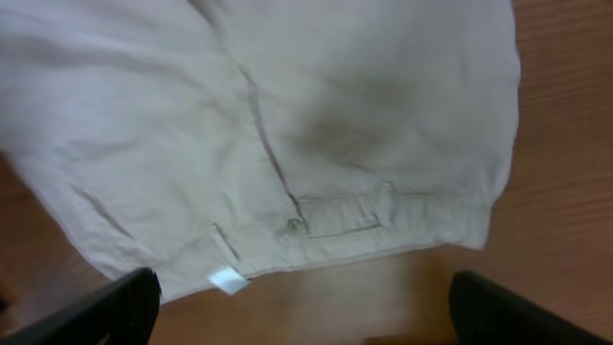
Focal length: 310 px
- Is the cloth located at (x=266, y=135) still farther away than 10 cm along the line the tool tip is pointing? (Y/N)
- Y.
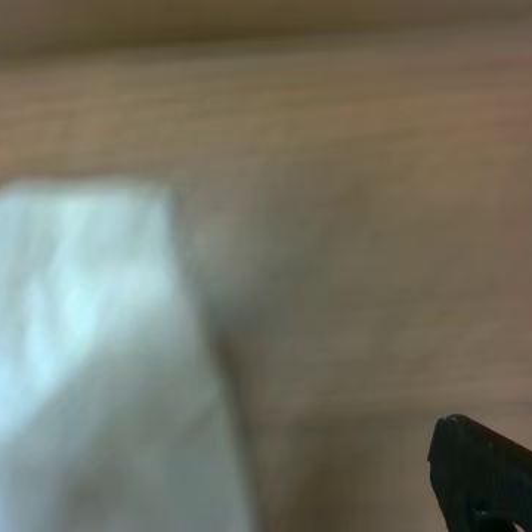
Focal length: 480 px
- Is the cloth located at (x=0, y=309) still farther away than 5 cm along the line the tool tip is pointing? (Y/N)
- Y.
